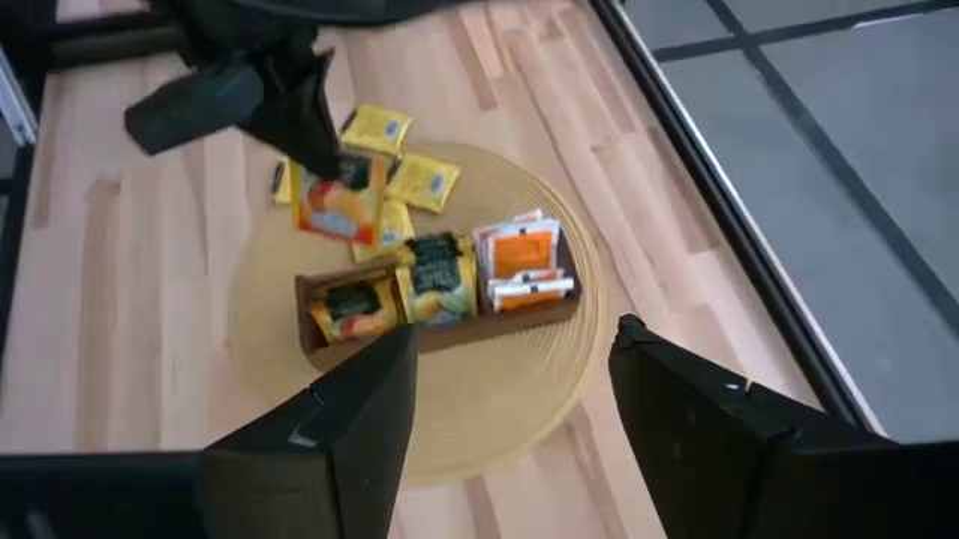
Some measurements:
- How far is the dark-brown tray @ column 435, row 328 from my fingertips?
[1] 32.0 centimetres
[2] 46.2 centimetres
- 1
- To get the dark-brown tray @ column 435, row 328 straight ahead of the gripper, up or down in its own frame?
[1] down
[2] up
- 1
